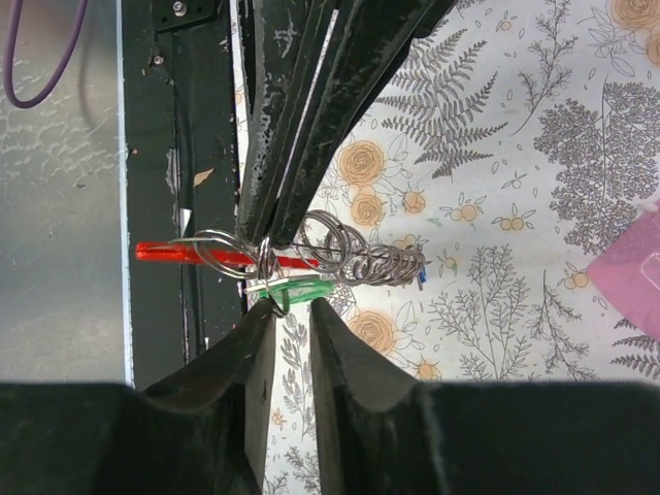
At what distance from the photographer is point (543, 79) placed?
367 mm

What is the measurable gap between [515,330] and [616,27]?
0.24m

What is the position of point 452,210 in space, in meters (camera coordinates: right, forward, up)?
(0.098, 0.373, 0.030)

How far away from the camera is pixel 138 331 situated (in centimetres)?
42.1

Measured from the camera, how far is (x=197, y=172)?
424mm

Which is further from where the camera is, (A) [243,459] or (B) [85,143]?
(B) [85,143]

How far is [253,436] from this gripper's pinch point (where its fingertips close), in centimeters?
6.1

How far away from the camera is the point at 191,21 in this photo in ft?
1.43

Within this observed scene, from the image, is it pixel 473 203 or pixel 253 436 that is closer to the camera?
pixel 253 436

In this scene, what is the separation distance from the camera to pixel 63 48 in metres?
0.48

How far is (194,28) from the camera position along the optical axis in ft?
1.44

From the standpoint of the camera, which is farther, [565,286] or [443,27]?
[443,27]

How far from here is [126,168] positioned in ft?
1.45

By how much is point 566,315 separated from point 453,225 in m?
0.11

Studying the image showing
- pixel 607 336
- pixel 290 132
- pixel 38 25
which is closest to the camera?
pixel 290 132

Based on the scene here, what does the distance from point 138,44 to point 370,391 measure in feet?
1.61

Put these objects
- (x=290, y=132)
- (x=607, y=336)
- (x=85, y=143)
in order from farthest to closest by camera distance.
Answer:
(x=85, y=143) > (x=607, y=336) > (x=290, y=132)

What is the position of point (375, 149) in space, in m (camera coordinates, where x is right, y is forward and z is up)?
(0.039, 0.391, 0.085)

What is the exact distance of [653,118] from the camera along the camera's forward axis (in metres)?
0.35

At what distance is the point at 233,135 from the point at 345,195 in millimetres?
125

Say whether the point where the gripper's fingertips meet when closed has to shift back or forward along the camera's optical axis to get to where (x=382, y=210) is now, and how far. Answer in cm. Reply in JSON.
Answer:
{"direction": "forward", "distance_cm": 23.6}

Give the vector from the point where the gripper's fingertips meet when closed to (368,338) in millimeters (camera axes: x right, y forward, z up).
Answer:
(45, 229, -57)

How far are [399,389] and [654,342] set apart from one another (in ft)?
1.12

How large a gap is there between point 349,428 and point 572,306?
341 mm

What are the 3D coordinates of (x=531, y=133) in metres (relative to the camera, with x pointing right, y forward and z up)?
(0.158, 0.365, 0.090)

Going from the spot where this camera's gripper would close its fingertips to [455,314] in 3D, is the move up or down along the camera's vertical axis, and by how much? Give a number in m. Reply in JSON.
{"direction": "down", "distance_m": 0.033}

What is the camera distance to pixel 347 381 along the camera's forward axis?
80mm
